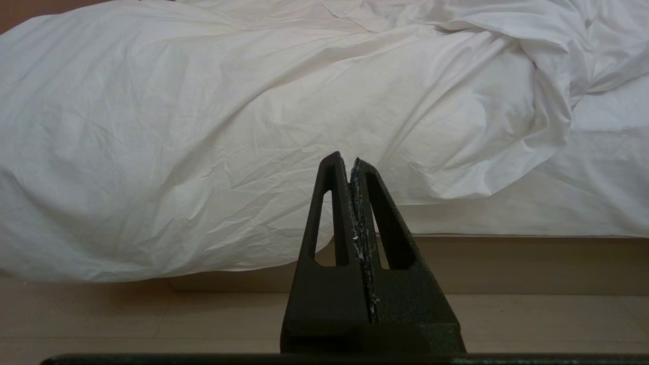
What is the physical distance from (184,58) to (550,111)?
55.5 cm

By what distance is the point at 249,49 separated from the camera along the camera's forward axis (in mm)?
523

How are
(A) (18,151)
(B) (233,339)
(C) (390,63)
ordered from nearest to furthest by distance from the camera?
(C) (390,63), (A) (18,151), (B) (233,339)

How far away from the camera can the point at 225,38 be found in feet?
1.82

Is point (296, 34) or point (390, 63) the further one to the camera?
point (296, 34)

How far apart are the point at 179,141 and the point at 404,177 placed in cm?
33.4

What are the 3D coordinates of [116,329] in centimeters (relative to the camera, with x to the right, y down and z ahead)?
(-50.5, 35.2, 78.6)

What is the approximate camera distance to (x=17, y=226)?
1.766ft

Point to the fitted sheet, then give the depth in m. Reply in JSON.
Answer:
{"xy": [583, 192], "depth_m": 0.562}

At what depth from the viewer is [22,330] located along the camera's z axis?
0.78 m

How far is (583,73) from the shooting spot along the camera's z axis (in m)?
0.45

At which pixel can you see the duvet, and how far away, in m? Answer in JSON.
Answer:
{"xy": [202, 127], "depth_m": 0.469}

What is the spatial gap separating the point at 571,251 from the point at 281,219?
728 mm

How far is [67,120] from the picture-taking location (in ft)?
1.67

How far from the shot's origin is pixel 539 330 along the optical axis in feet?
2.72

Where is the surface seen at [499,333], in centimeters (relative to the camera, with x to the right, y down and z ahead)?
(43.7, 37.8, 81.6)

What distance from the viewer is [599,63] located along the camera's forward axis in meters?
0.52

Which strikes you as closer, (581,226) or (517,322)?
(581,226)

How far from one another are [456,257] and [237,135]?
0.59m
